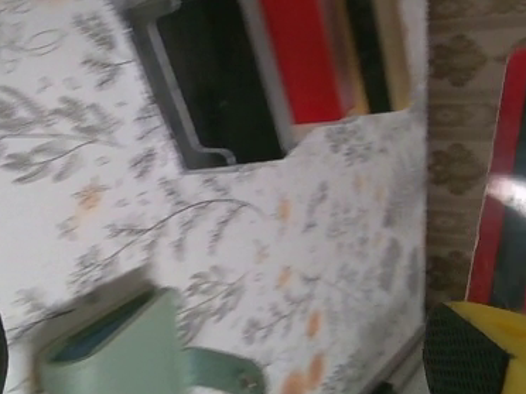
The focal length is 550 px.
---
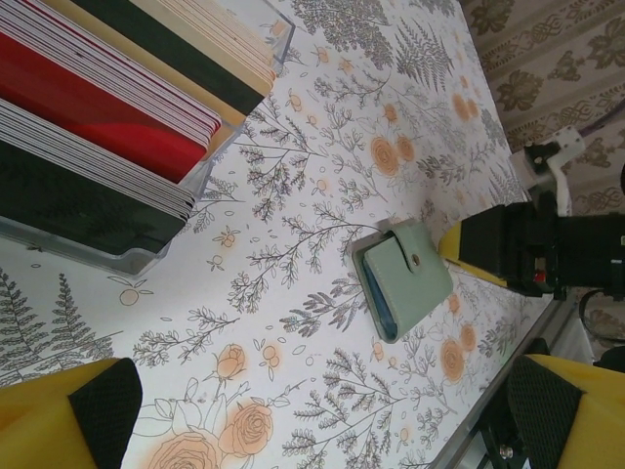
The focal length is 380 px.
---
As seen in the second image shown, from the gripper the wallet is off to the right.
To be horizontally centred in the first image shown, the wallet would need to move right.
